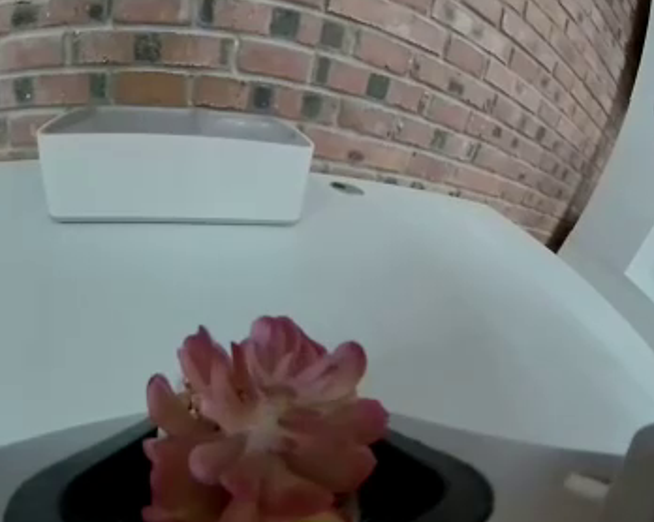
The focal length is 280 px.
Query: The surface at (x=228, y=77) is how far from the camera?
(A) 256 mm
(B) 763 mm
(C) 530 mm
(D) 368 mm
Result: D
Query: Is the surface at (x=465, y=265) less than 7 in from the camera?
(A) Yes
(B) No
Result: B
